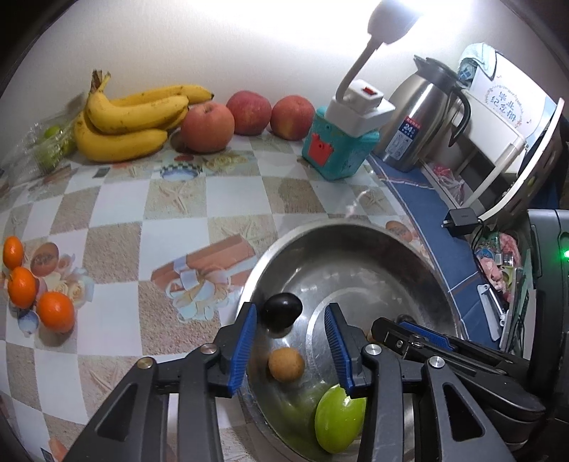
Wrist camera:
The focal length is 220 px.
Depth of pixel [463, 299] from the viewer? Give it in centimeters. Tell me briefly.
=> Pixel [463, 299] has a depth from the camera of 25.3 centimeters.
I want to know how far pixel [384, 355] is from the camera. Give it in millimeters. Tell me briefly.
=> Looking through the camera, pixel [384, 355] is about 73 millimeters away.
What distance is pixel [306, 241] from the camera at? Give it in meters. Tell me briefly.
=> Looking through the camera, pixel [306, 241] is about 0.187 meters away.
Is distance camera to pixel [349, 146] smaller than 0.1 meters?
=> no
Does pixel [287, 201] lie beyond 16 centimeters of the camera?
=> yes
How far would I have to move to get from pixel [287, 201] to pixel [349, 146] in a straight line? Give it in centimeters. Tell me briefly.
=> The real-world distance between pixel [287, 201] and pixel [349, 146] is approximately 10.6 centimeters.
